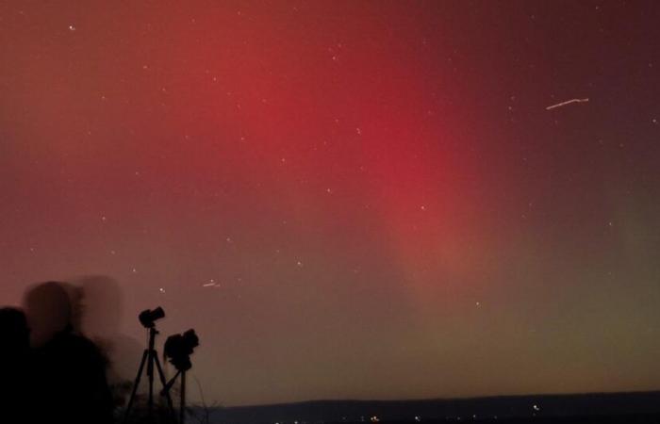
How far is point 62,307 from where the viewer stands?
9.58 feet

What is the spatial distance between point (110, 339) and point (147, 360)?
389 mm

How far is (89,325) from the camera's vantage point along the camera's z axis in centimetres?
343

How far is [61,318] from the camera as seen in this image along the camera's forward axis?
2.90m

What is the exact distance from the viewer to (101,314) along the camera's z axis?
361cm

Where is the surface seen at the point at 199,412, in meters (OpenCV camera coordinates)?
(-1.03, 1.57, 5.38)

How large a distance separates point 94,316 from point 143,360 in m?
1.18

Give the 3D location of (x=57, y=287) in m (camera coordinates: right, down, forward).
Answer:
(-1.18, 0.33, 2.97)

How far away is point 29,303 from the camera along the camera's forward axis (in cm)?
291

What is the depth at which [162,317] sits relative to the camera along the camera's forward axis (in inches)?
175

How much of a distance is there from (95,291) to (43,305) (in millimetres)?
944

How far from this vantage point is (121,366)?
4785 millimetres

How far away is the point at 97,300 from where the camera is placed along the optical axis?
3.73 m

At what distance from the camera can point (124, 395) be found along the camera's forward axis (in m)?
5.20

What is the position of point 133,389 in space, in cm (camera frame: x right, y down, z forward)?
(-126, 114, 441)
